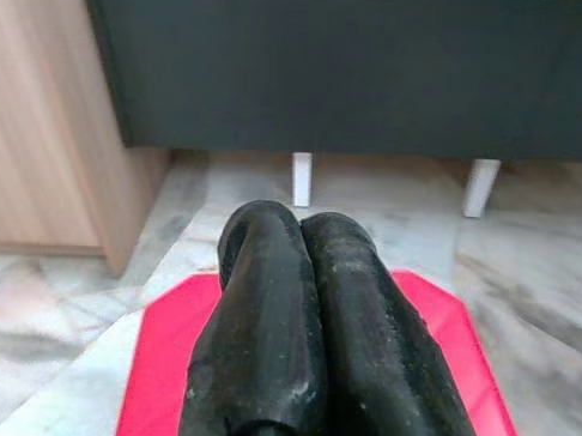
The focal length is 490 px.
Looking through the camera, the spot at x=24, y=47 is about 64.5 cm away.
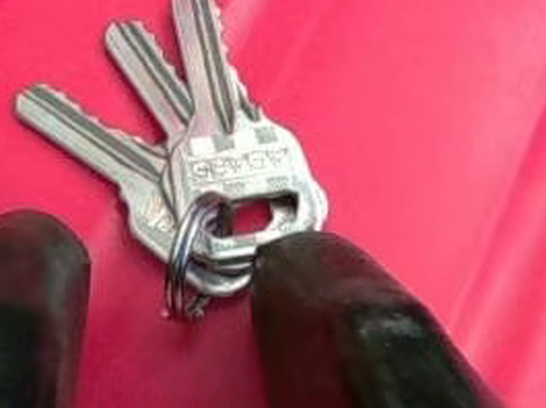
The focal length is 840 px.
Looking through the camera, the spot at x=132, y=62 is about 12.3 cm away.
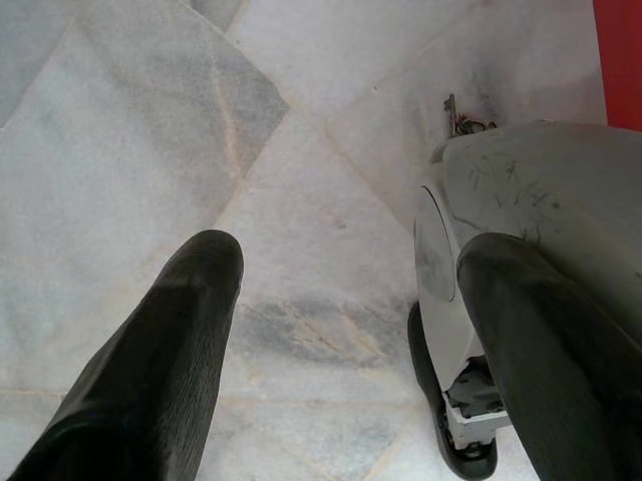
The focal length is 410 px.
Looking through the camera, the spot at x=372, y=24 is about 49.1 cm away.
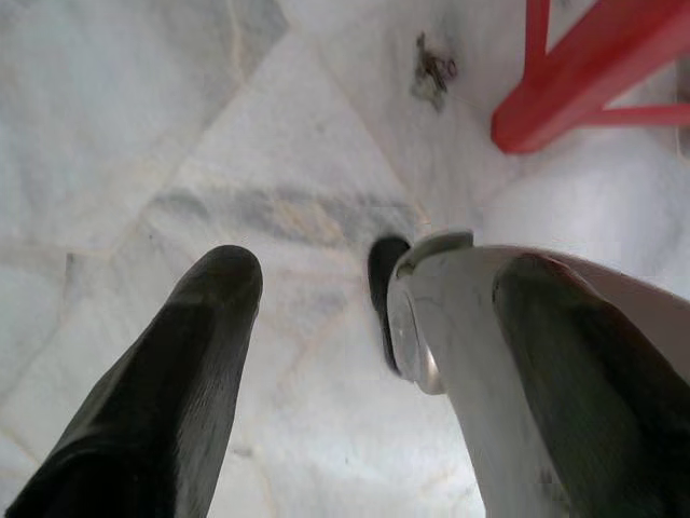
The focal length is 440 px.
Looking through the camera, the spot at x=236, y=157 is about 64.1 cm away.
